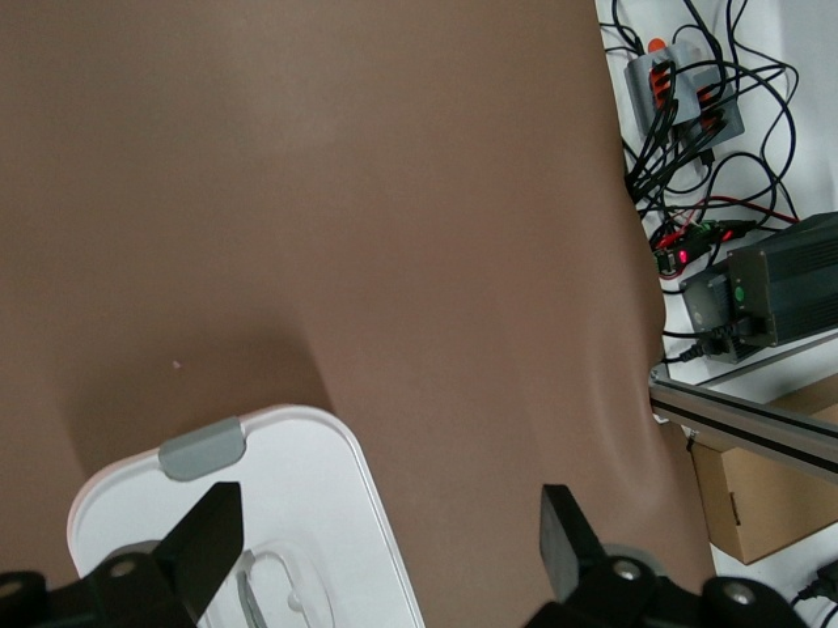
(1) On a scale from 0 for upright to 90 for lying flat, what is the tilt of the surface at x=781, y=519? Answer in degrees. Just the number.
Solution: 90
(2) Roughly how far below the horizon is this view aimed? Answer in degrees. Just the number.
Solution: 77
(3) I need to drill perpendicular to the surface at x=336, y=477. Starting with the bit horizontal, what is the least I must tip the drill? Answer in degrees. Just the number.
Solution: 87
